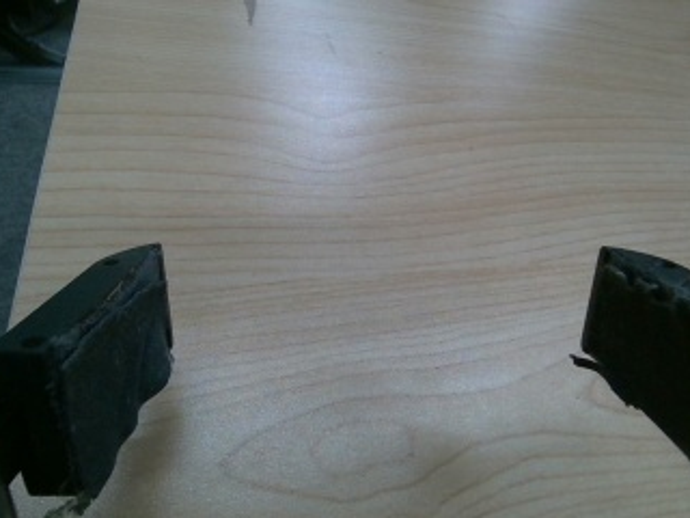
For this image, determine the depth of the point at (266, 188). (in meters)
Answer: approx. 0.150 meters
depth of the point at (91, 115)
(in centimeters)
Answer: approx. 15.3 centimeters
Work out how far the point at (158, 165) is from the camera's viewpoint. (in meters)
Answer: approx. 0.146 meters
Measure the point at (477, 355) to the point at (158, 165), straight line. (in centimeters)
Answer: approx. 11.2 centimeters
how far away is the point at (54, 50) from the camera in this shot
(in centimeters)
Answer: approx. 121.3 centimeters
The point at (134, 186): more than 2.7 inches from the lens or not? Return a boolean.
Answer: true
